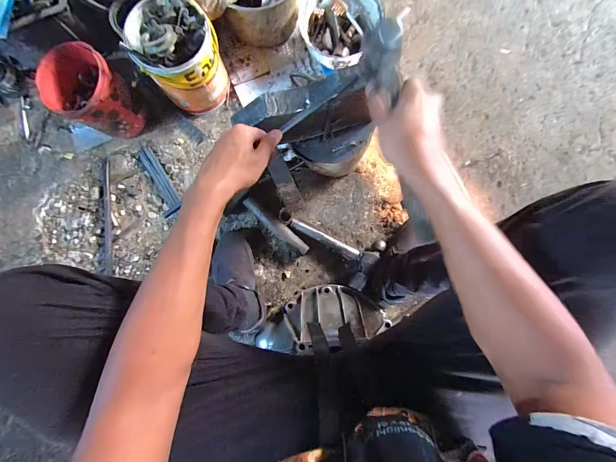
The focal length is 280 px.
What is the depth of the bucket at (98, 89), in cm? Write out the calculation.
Opposite edges: (48, 51), (134, 137)
Physical span across the line of sight ≈ 29.9 cm
Span in pixels = √((134 - 48)² + (137 - 51)²) = 122 px
Distance from the camera = focal length × physical span / span in pixels = 280 × 29.9 / 122 = 68.6 cm
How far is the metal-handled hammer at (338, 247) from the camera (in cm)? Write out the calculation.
Opposite edges: (279, 212), (376, 261)
Physical span across the line of sight ≈ 28.0 cm
Span in pixels = √((376 - 279)² + (261 - 212)²) = 109 px
Distance from the camera = focal length × physical span / span in pixels = 280 × 28.0 / 109 = 71.9 cm
